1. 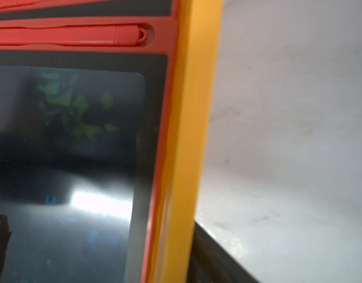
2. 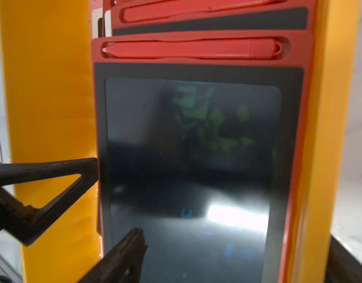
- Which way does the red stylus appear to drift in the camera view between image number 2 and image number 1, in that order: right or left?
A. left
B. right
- A
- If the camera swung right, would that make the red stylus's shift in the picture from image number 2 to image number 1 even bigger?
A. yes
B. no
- A
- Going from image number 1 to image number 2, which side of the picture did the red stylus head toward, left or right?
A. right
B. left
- A
